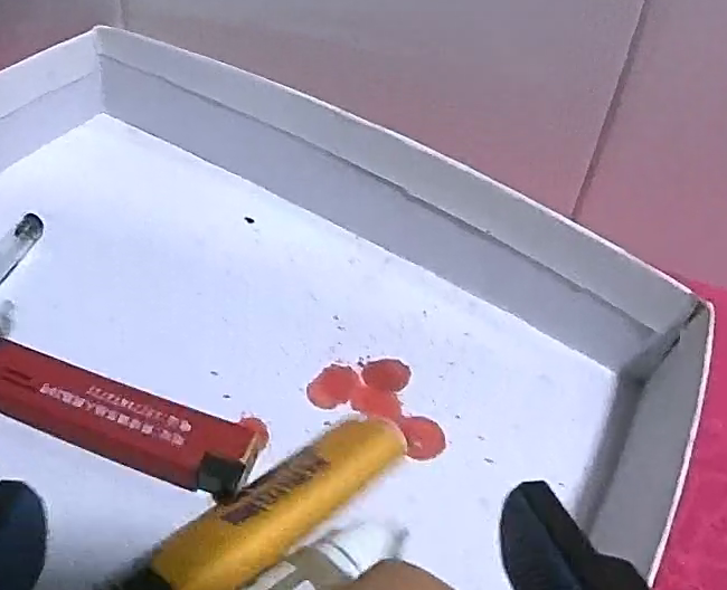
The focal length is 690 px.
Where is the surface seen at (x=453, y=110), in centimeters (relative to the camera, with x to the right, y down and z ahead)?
(3.4, -6.8, 24.8)

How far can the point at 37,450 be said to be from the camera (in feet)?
0.534

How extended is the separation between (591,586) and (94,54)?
0.260m

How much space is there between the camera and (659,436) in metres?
0.169

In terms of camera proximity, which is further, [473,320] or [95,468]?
[473,320]

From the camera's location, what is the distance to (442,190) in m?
0.219

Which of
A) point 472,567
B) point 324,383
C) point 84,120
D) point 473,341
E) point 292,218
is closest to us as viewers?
point 472,567

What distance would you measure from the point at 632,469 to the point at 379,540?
0.236ft

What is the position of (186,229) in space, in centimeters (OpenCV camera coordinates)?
(-6.1, -2.3, 23.1)

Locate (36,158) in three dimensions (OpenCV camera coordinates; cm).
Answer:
(-12.8, -5.5, 24.7)

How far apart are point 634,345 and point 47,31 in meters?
0.266

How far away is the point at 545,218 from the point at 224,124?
0.121 metres

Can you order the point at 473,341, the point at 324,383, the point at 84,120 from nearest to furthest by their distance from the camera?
the point at 324,383
the point at 473,341
the point at 84,120

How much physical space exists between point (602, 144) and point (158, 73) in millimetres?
170

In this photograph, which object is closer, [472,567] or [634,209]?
[472,567]

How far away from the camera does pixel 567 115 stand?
0.776 ft

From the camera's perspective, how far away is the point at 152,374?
187 millimetres

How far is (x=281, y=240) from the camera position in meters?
0.234

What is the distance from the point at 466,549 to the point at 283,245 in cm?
11.8

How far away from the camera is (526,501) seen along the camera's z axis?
104mm

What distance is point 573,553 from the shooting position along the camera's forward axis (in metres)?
0.089

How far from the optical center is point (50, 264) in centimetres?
21.0
